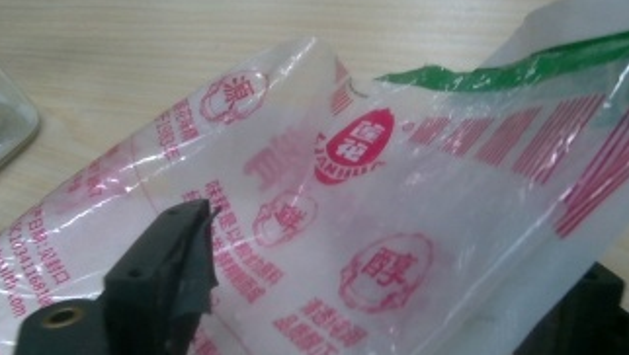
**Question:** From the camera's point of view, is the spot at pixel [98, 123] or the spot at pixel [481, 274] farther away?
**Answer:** spot at pixel [98, 123]

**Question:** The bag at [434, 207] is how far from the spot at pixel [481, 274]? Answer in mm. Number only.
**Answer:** 20

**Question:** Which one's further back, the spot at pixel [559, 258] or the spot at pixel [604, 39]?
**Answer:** spot at pixel [604, 39]

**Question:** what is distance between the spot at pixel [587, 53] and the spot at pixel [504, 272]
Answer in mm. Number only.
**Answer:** 56

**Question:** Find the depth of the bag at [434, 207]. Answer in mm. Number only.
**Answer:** 87

